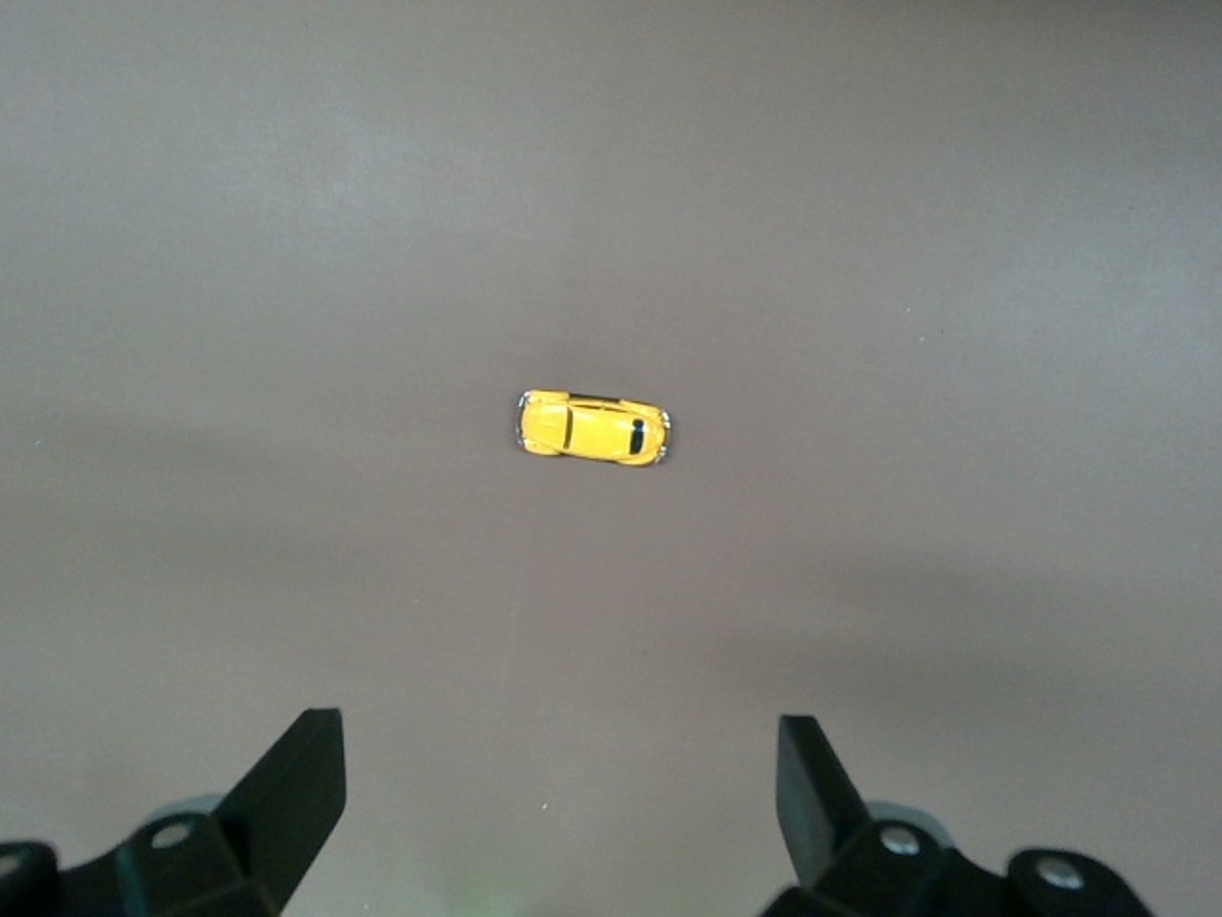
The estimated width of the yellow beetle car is 4.5 centimetres.
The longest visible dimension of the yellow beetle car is 11.2 centimetres.
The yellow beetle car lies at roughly 52.6 centimetres from the camera.
